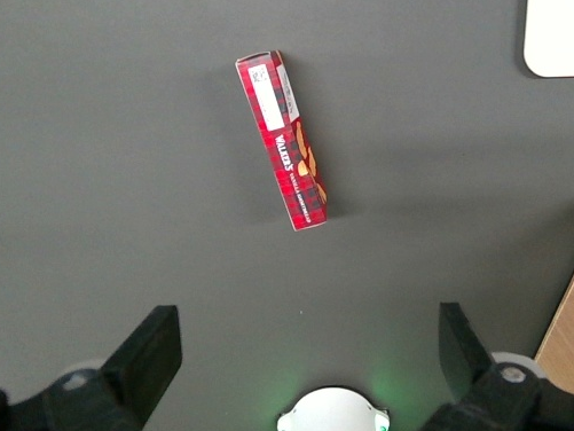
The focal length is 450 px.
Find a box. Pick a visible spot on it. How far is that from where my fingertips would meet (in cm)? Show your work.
Where the fingertips would meet: at (305, 306), depth ~ 16.3 cm
Box: at (262, 72), depth ~ 49.8 cm
Ahead = object depth - fingertip depth = 49.8 - 16.3 = 33.5 cm
Right of the fingertips ~ -7.3 cm
Down from the fingertips ~ -15.5 cm
Straight-line distance = sqrt(ahead**2 + right**2 + down**2) = sqrt(33.5**2 + (-7.3)**2 + (-15.5)**2) = 37.6 cm
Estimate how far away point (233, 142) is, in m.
0.621
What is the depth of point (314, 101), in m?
0.604
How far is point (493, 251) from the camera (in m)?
0.672
